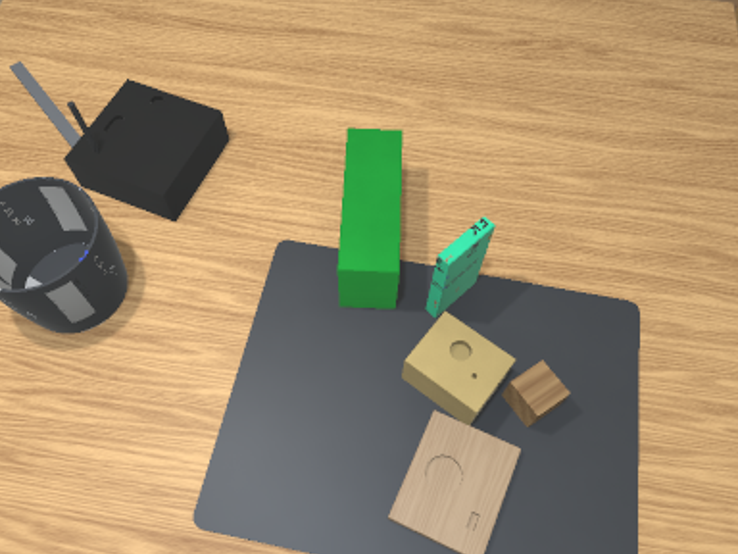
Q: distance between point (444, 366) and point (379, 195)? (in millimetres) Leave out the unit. 149
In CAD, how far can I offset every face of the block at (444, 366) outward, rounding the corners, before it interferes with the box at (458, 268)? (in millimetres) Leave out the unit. 11
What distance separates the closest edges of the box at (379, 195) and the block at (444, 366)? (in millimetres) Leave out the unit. 41
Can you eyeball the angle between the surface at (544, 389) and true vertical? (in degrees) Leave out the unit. 90
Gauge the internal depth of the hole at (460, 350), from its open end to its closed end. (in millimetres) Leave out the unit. 7
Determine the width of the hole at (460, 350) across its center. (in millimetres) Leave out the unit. 17
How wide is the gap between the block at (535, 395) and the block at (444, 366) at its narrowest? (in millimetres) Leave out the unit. 6
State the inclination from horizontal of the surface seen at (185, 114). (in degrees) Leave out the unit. 0
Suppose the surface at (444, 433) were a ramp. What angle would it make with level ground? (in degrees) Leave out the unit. 0
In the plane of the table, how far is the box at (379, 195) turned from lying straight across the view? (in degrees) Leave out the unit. 88
